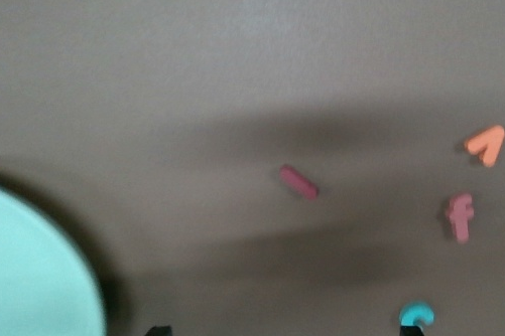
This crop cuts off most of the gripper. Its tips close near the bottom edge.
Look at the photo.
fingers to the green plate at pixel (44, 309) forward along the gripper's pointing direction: 9.9 cm
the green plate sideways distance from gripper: left: 17.3 cm
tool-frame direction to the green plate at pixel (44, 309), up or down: down
